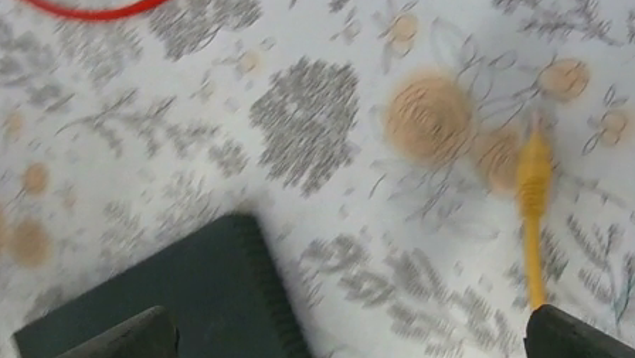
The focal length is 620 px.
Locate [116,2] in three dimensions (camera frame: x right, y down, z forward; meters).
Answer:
(-0.108, -0.095, 0.351)

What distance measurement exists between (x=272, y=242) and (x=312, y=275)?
26 mm

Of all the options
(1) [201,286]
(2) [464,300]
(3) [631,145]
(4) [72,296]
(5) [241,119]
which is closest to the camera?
(3) [631,145]

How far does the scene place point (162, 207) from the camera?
0.330 m

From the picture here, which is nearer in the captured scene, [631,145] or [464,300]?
[631,145]

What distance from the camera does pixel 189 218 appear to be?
322mm

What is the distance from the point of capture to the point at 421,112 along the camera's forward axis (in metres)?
0.271

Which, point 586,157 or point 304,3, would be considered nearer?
point 586,157

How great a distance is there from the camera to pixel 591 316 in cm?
23.4

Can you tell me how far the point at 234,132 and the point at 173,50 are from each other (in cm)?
5.8

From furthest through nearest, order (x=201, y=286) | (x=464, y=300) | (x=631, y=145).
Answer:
(x=201, y=286) > (x=464, y=300) > (x=631, y=145)

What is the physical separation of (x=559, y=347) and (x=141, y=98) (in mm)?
273

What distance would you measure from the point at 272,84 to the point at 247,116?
0.021 m

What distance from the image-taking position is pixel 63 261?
360mm

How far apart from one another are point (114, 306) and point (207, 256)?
6.3 centimetres

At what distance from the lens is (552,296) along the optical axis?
240 millimetres

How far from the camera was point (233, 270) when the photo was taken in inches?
10.96

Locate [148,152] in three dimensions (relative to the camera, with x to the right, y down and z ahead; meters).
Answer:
(-0.090, -0.013, 0.336)

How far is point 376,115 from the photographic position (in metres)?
0.280

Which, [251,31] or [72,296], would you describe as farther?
[72,296]

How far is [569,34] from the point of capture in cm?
24.6

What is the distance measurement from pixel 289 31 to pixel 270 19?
1.3 cm

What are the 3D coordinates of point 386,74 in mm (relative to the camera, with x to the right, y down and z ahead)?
(31, -46, 279)
